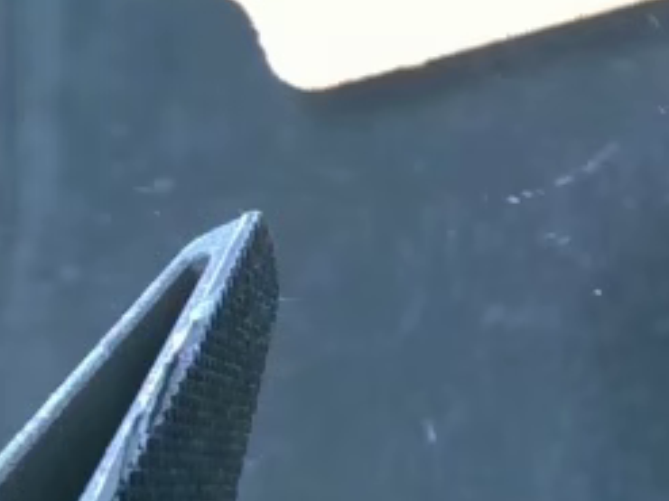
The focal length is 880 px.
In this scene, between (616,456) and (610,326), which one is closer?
(616,456)

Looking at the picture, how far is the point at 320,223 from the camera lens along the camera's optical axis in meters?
0.431

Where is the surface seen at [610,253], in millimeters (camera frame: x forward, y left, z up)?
(372, -121, -1)

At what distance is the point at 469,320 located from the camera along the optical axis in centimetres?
38.1

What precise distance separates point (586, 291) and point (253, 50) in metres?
0.236

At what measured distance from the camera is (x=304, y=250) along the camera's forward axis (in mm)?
427

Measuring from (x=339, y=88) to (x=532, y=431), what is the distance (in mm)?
212

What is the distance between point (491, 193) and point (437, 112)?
5.8 centimetres

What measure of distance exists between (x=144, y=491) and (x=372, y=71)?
1.281ft

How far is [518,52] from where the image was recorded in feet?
1.442

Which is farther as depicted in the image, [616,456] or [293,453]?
[293,453]

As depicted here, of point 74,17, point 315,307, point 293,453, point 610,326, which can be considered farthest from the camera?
point 74,17

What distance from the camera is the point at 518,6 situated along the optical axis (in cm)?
42.5

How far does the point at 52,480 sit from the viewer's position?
0.290 ft

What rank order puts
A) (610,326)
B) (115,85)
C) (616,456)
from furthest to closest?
(115,85), (610,326), (616,456)

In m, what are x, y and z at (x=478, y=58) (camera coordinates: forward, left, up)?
(0.447, -0.074, 0.099)

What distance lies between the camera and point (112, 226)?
0.473m

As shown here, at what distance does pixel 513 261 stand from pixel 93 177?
231mm

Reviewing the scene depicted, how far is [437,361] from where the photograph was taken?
0.377 m

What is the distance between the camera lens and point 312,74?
18.12 inches

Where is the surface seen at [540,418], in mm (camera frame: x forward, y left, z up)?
(350, -84, -69)

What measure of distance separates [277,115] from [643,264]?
0.682ft
